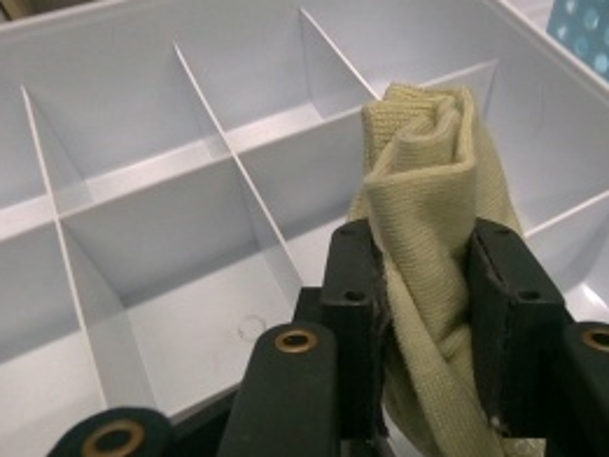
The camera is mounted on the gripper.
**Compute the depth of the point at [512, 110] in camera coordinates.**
Its depth is about 21.2 cm.

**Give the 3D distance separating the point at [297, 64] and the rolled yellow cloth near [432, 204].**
That's roughly 19.4 cm.

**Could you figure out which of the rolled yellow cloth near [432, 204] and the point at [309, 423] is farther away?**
Looks like the rolled yellow cloth near [432, 204].

